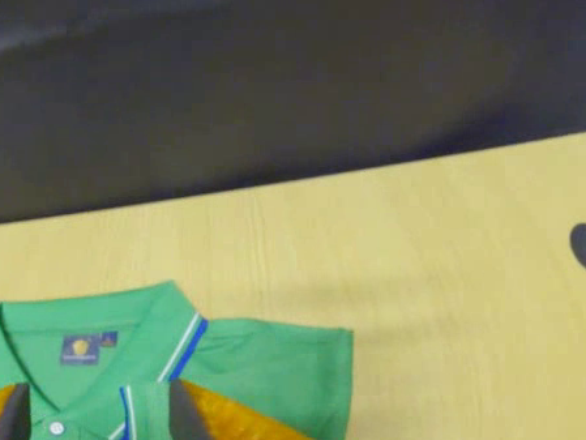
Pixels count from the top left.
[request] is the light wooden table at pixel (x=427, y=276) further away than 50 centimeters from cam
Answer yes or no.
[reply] no
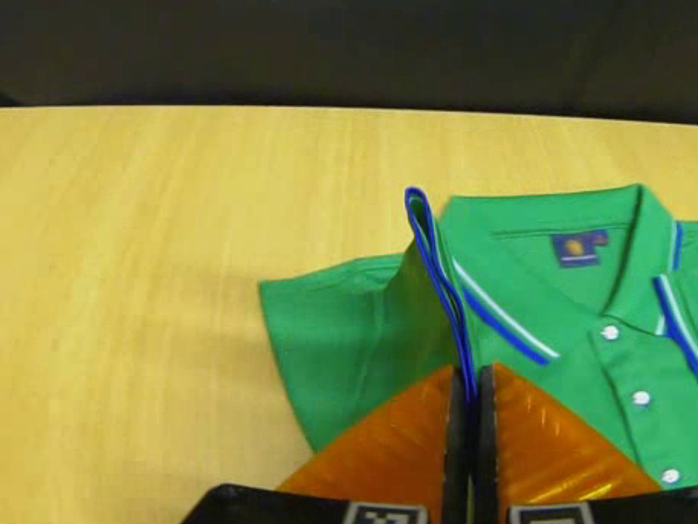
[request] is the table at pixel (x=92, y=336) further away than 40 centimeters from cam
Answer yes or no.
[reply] no
